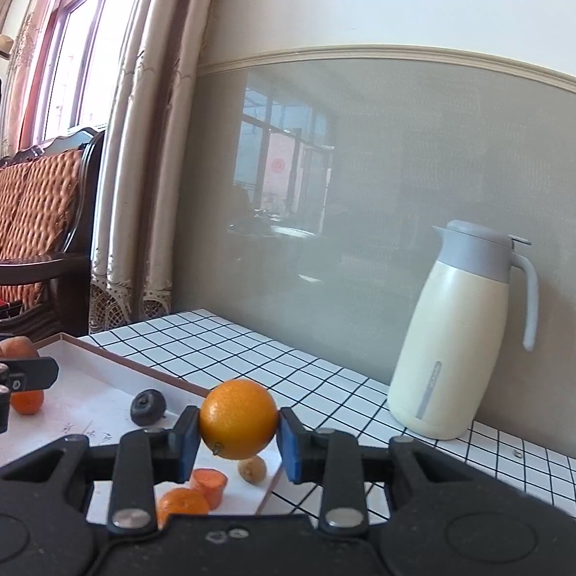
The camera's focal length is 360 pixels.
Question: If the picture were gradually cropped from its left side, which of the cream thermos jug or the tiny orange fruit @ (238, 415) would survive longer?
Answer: the cream thermos jug

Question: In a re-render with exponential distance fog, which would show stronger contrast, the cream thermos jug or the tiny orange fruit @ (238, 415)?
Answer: the tiny orange fruit

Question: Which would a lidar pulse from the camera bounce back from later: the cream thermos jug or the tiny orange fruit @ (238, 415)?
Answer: the cream thermos jug

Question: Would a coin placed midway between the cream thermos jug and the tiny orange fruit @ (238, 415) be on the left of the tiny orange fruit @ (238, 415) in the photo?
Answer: no

